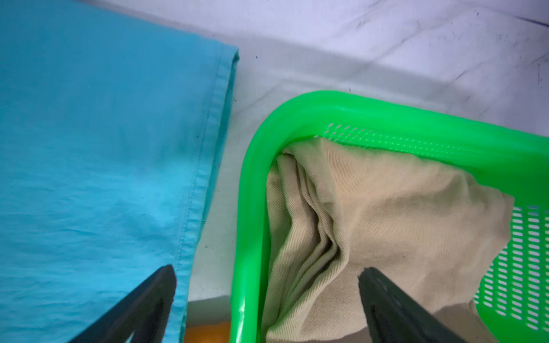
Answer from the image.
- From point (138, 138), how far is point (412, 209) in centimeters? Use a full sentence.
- From point (138, 138) to point (412, 209) it is 27.1 cm.
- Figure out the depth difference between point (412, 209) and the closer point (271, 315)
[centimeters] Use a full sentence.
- Point (412, 209) is farther from the camera than point (271, 315) by 3.4 cm.
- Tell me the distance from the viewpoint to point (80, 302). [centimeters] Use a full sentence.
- The distance between the lens and point (80, 302) is 13.8 cm.
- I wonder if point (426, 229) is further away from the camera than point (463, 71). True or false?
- false
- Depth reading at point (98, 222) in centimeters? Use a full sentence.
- As far as I can tell, point (98, 222) is 14.5 cm from the camera.
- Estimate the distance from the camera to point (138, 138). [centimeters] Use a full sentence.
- Along the camera's viewing axis, point (138, 138) is 15.5 cm out.
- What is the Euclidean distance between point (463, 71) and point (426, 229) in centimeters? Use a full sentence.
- The actual distance between point (463, 71) and point (426, 229) is close to 25.6 cm.
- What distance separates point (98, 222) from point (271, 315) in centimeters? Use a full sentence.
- In the real scene, point (98, 222) and point (271, 315) are separated by 15.7 cm, point to point.
